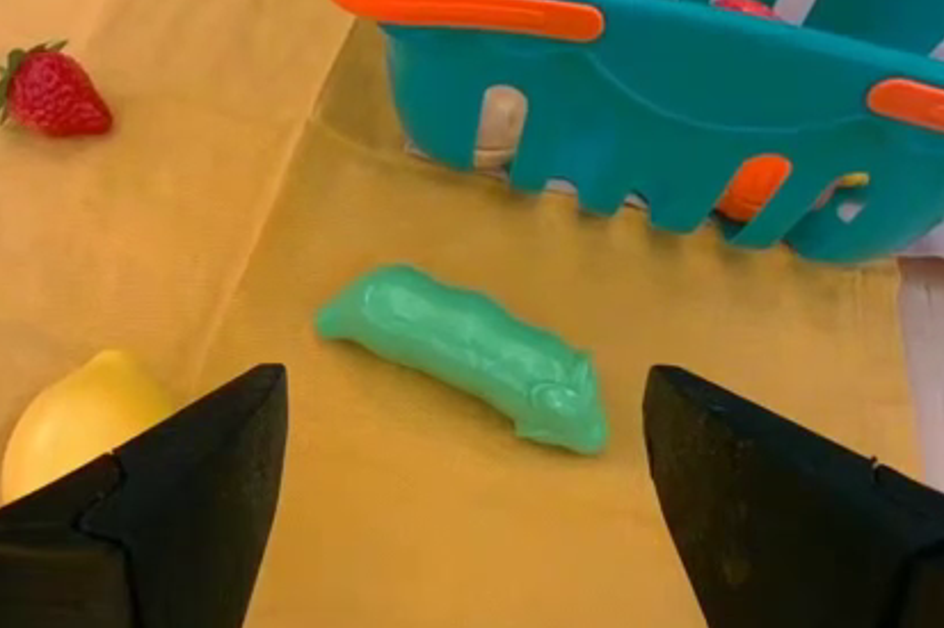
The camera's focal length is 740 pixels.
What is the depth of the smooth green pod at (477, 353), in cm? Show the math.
Physical span ~ 8.4 cm
Edges: (345, 287), (606, 418)
Apparent span = sqrt((606 - 345)**2 + (418 - 287)**2) = 292 px
Distance = focal length * physical span / apparent span = 740 * 8.4 / 292 = 21.3 cm
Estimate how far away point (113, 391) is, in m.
0.185
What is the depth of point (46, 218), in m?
0.261
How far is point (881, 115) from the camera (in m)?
0.176
